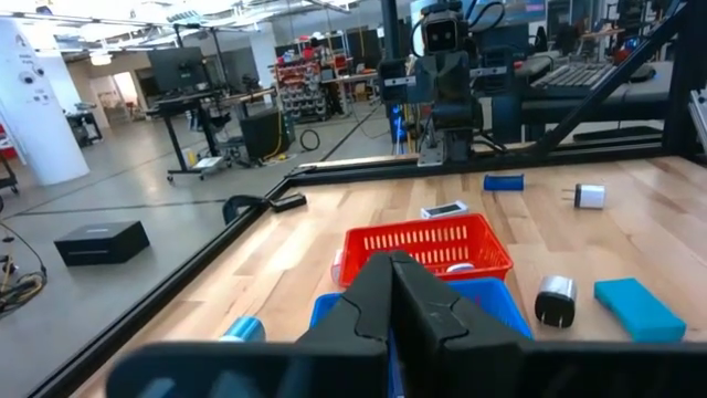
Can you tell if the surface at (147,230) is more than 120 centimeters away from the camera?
Yes.
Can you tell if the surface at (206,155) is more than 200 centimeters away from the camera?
Yes.
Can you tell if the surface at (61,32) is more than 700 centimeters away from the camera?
No.
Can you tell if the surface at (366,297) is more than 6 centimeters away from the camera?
Yes.
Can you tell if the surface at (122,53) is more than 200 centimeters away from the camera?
Yes.
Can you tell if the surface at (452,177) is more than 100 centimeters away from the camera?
No.
